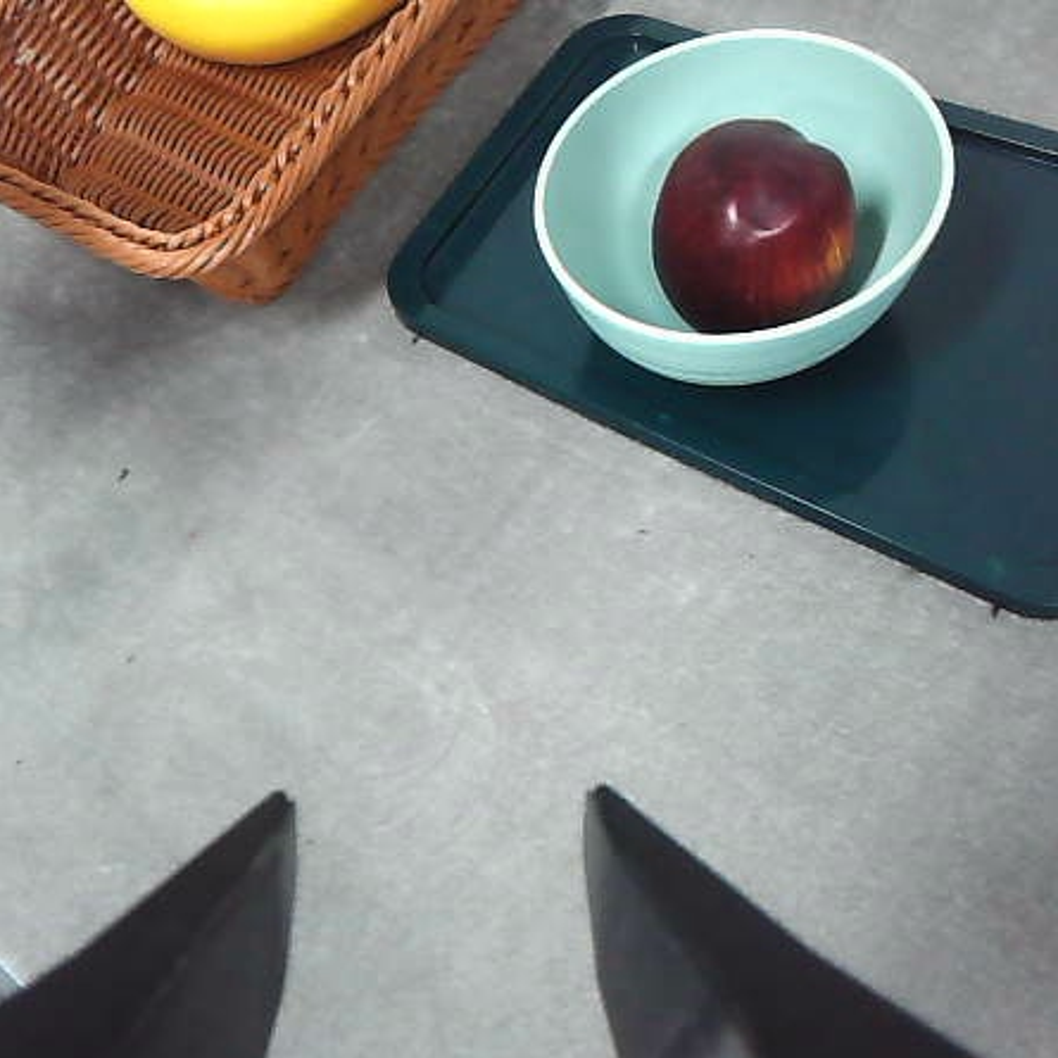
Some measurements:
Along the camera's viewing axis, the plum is 31.4cm out.
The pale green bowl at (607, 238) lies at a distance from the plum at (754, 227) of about 6.2cm.
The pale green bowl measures 11.9cm across.
